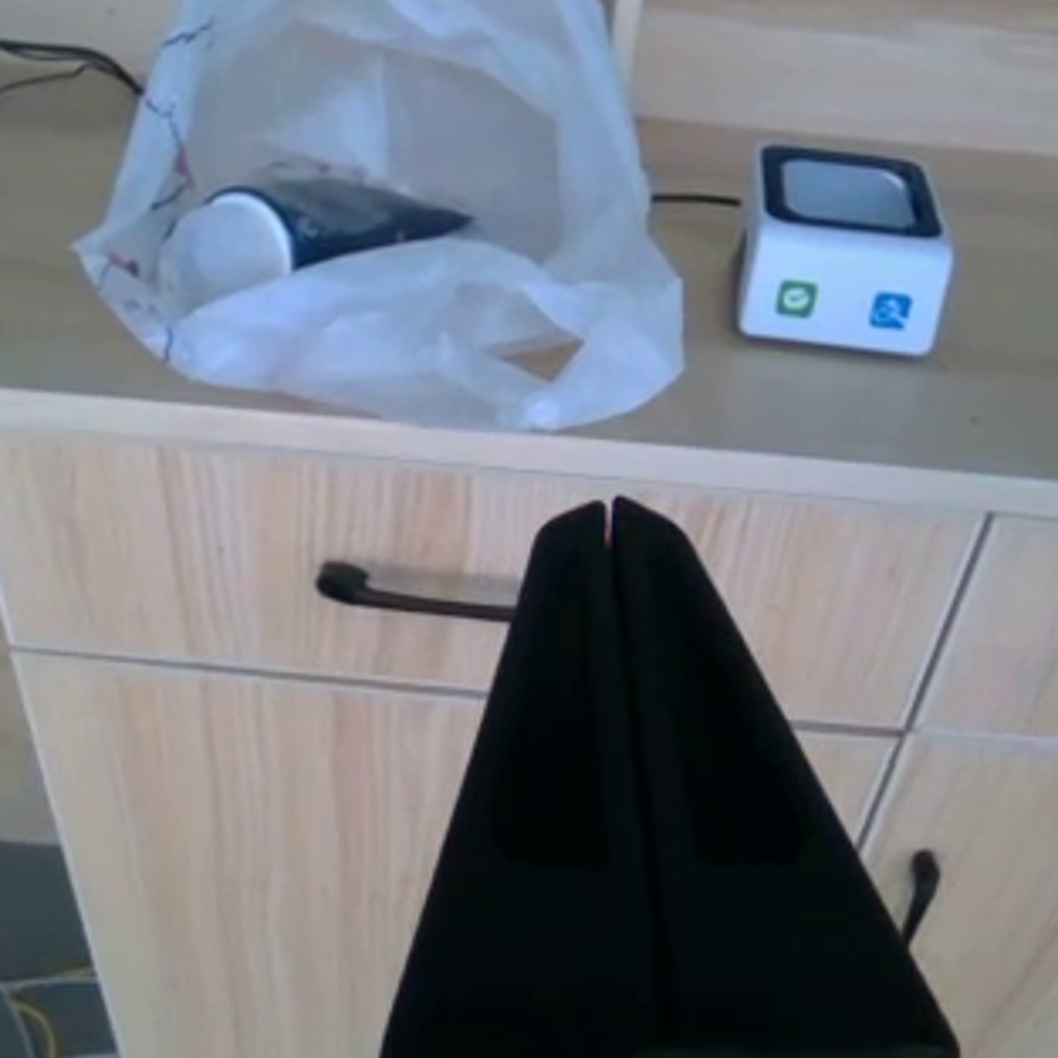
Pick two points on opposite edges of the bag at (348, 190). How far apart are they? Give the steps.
Actual size ≈ 24.2 cm
Edge pixels: (116, 190), (647, 190)
Apparent size = 647 - 116 = 531 px
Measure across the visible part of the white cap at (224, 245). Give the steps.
Actual size ≈ 5.6 cm
Edge pixels: (164, 268), (281, 224)
Apparent size = √((281 - 164)² + (268 - 224)²) = 125 px
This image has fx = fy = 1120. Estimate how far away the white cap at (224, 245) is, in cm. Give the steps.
Distance from the camera = focal length × actual size / apparent size = 1120 × 5.6 / 125 = 50.2 cm
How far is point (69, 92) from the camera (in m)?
0.79
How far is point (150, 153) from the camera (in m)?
0.51
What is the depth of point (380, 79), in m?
0.65
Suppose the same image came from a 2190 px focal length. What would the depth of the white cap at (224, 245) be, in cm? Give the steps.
Distance from the camera = focal length × actual size / apparent size = 2190 × 5.6 / 125 = 98.1 cm
